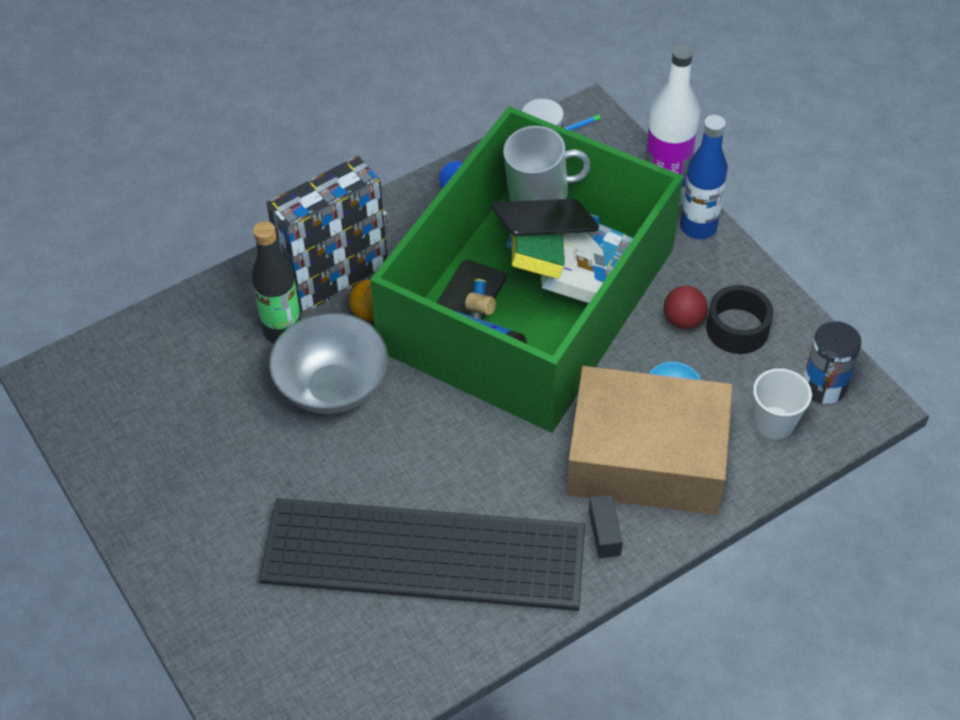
Give an estimate of the distance between the bottle at (674, 119) and the cup at (779, 402). In metres, please.

0.46 meters

depth check: pixel (29, 298) beyond the cup at (779, 402)? (Y/N)

Y

In this image, which is closer: pixel (847, 250) or the mug at (539, 156)?

the mug at (539, 156)

Compute the norm of the vector from the mug at (539, 156) to pixel (643, 571). In metres, please.

0.68 meters

